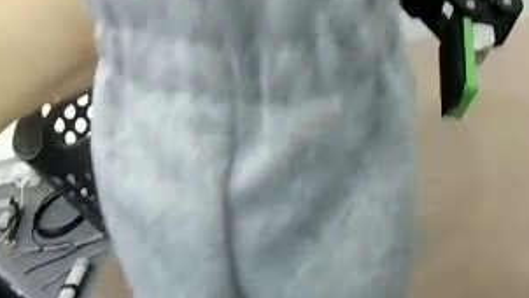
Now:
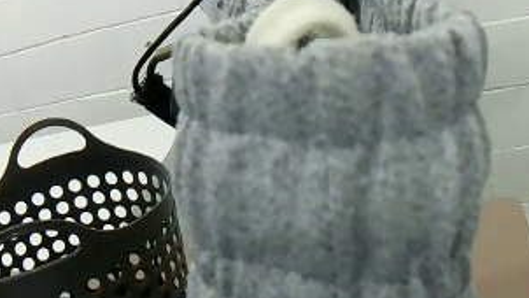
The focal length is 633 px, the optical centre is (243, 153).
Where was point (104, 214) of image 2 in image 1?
hidden
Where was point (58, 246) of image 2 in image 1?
hidden
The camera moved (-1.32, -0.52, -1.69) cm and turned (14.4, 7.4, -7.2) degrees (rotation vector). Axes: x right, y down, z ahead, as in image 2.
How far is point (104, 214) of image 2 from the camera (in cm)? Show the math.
Match in image 1: hidden, so can't triangulate
Depth by eye ≈ 72.6 cm
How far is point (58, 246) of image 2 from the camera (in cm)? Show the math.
Match in image 1: hidden, so can't triangulate
Depth by eye ≈ 69.3 cm
